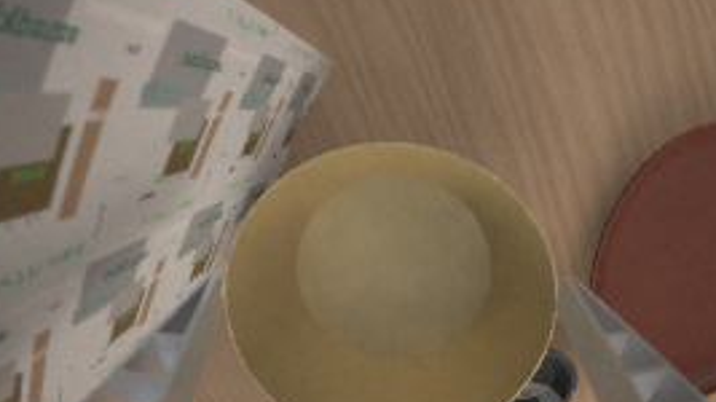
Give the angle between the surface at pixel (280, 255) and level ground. 65°
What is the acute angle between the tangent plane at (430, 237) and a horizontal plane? 0°
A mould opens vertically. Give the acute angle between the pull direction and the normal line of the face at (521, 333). 73°
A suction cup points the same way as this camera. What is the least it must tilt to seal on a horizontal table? 12°
